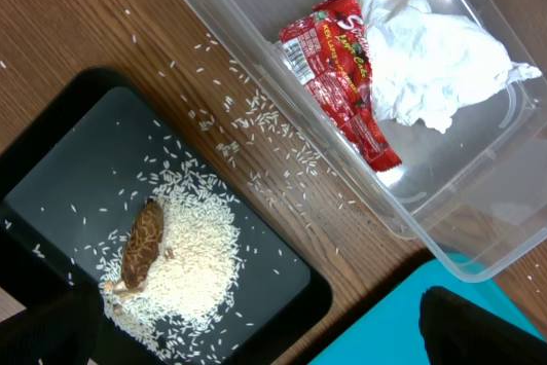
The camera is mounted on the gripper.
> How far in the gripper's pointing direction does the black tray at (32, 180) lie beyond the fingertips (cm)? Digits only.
18.2
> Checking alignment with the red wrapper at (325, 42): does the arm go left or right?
right
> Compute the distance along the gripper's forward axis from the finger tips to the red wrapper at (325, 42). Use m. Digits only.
0.195
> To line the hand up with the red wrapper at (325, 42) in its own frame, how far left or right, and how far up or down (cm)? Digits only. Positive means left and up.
-4.5, 5.6
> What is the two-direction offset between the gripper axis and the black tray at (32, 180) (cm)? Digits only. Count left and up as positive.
19.7, -5.1
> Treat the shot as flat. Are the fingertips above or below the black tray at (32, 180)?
below
